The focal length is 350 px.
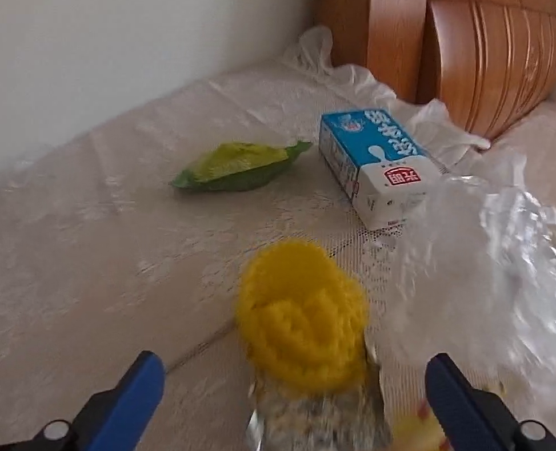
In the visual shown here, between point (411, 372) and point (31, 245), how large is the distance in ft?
1.032

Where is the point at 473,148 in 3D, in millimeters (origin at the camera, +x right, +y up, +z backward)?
(205, 87, -328)

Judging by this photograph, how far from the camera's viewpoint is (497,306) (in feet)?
0.504

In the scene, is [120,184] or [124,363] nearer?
[124,363]

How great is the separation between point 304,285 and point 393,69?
0.391 m

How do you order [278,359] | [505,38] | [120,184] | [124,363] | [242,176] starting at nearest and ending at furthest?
[278,359], [124,363], [242,176], [120,184], [505,38]

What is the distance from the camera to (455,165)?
0.318m

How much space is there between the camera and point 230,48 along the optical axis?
16.14 inches

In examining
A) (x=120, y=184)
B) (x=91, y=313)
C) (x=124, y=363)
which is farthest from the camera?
(x=120, y=184)

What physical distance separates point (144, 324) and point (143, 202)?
0.110 meters

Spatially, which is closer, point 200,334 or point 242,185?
point 200,334

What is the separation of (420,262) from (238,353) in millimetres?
125

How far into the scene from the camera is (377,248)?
256 millimetres

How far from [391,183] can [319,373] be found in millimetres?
139

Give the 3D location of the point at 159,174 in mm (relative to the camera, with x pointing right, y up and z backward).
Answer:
(-106, 47, -302)

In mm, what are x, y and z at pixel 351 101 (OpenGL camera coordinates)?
(82, 144, -383)

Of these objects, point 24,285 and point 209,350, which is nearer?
point 209,350

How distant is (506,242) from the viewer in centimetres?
16.7

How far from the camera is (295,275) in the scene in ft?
0.625

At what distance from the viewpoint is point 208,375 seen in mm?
194

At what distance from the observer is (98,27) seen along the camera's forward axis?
11.29 inches

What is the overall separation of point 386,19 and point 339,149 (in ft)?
0.822

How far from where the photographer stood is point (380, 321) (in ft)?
0.722
